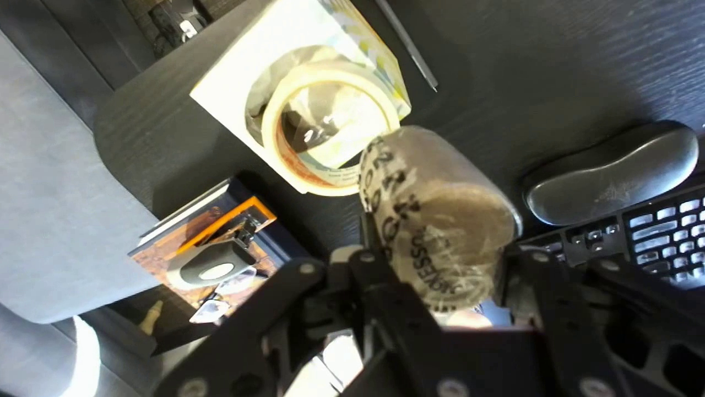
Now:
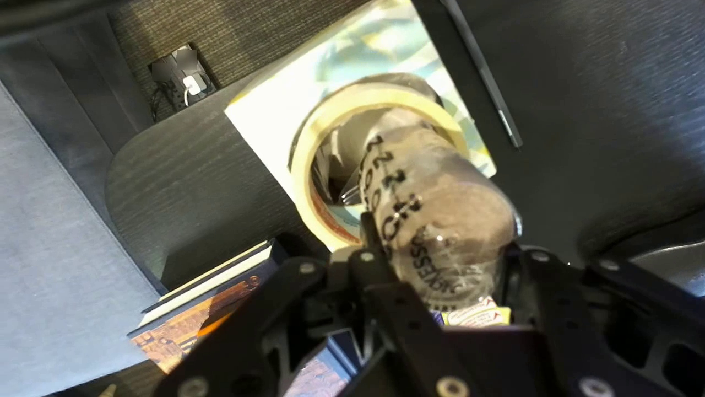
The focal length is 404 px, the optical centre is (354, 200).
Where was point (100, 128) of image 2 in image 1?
[108, 78]
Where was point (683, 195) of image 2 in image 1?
[598, 124]
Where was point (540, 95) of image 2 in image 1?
[450, 38]
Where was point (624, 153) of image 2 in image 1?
[536, 87]
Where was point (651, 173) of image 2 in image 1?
[565, 105]
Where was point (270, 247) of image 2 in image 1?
[229, 183]
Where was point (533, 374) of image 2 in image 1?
on the gripper
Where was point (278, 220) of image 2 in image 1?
[238, 161]
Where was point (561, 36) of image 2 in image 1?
out of view
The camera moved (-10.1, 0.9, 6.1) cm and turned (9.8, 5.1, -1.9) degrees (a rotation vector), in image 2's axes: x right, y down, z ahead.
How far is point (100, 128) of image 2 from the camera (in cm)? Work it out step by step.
Match in image 1: (108, 78)
Lens distortion: small
Corrected for the turn = (108, 78) rotated by (-9.8, -5.1, 1.9) degrees = (70, 137)
Shift in x = 70 - 100 = -30 px
Pixels from centre = 70 - 354 = -284 px
Depth = (focal length × move right - pixels from centre × move ahead) / shift = (404 × (-10.1) - (-284) × 6.1) / (-30) = (-4080.4 - (-1732.4)) / (-30) = -2348 / (-30) = 78.3 cm
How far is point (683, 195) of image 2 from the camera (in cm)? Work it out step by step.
Match in image 1: (598, 124)
Lens distortion: small
Corrected for the turn = (598, 124) rotated by (-9.8, -5.1, 1.9) degrees = (549, 203)
Shift in x = 549 - 683 = -134 px
Pixels from centre = 549 - 354 = 195 px
Depth = (focal length × move right - pixels from centre × move ahead) / shift = (404 × (-10.1) - 195 × 6.1) / (-134) = (-4080.4 - 1189.5) / (-134) = -5269.9 / (-134) = 39.3 cm
